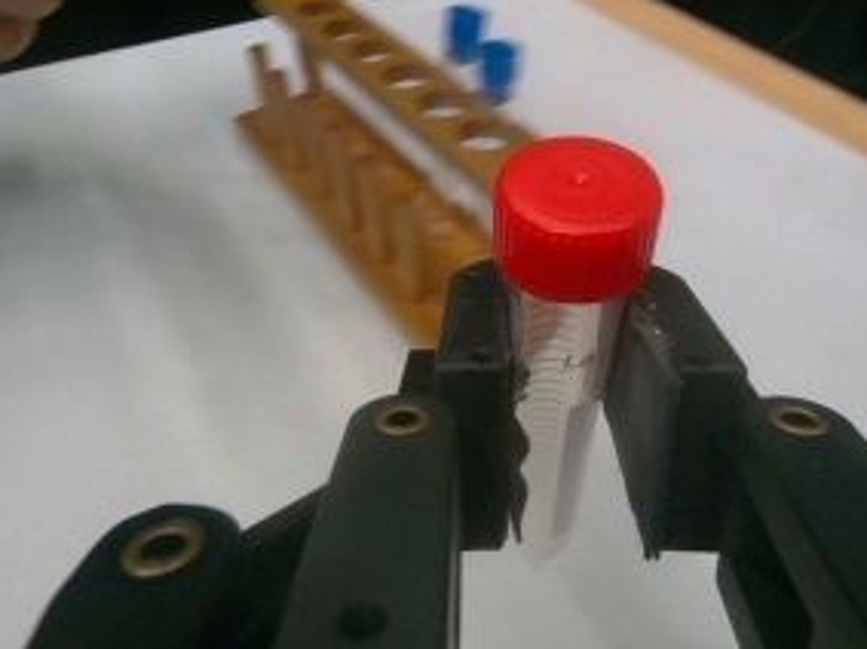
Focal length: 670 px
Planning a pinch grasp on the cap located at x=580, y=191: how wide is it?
1.6 centimetres
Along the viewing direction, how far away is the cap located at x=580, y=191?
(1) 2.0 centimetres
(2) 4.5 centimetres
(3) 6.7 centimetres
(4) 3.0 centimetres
(3)
